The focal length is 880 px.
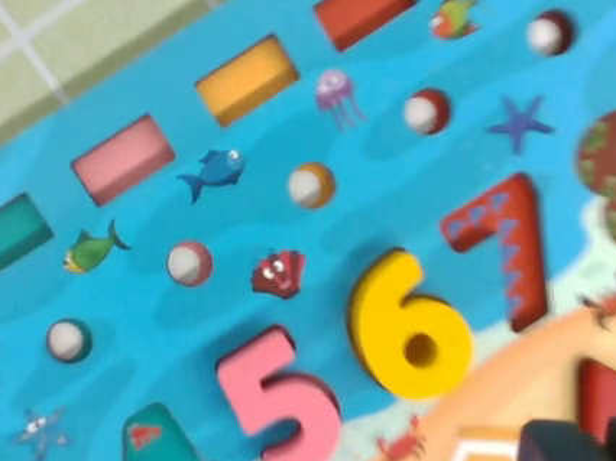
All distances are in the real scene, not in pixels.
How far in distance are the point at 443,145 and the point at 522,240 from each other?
0.034 meters

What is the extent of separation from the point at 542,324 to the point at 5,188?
0.486 feet

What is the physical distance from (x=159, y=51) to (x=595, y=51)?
11.4cm

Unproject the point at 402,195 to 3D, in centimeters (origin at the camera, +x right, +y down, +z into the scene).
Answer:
(2.5, -0.9, 23.6)

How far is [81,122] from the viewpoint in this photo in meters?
0.226

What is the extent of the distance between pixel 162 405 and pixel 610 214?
0.131 meters

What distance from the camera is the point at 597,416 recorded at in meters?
0.244

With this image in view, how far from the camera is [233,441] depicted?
0.237 metres

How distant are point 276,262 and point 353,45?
0.060m

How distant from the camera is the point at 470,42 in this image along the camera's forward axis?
0.236 m

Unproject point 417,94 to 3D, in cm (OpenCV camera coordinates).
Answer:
(2.9, -3.6, 23.6)

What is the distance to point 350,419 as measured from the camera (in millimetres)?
240

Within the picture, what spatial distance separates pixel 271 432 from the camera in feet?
0.777

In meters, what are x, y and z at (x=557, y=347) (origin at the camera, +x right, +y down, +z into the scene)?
(0.068, 0.032, 0.245)

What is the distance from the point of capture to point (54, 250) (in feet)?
0.748

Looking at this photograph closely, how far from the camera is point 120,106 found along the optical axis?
22.7cm

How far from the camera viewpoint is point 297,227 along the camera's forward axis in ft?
0.767

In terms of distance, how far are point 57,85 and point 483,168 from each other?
4.51 inches
